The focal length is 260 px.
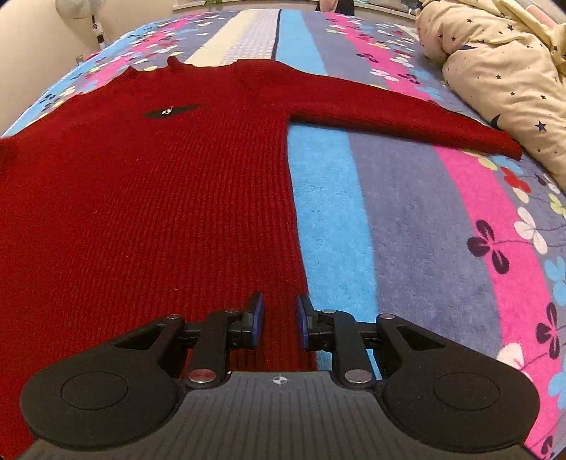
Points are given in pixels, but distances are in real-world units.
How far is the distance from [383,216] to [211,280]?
0.507ft

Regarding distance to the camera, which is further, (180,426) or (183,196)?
(183,196)

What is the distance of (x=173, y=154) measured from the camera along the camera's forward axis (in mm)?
249

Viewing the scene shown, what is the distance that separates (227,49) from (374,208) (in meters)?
0.57

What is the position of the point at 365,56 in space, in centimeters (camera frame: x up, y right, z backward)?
(45.9, 21.4, -53.7)

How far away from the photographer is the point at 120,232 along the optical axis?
0.19 m

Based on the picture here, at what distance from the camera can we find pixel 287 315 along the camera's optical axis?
14.5cm

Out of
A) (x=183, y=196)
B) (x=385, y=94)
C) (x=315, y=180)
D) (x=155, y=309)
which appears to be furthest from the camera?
(x=385, y=94)

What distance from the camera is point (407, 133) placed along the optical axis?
0.973ft

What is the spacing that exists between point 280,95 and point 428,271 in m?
0.28

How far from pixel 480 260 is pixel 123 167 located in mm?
372

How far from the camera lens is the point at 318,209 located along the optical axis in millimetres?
225

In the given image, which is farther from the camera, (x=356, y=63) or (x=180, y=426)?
(x=356, y=63)

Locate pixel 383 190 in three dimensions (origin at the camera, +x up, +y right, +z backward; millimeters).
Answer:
(46, 100, -243)

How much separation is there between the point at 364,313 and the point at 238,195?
136mm

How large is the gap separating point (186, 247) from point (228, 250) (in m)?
0.03

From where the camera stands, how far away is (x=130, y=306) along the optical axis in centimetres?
15.6

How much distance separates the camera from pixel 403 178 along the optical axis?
0.26 meters

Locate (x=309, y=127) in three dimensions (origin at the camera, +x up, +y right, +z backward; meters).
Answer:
(0.131, 0.034, -0.298)

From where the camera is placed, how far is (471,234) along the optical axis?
21.7 cm

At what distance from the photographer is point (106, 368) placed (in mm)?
52

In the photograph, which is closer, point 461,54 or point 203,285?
point 203,285

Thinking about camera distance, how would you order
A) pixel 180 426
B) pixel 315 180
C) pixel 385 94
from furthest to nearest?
1. pixel 385 94
2. pixel 315 180
3. pixel 180 426
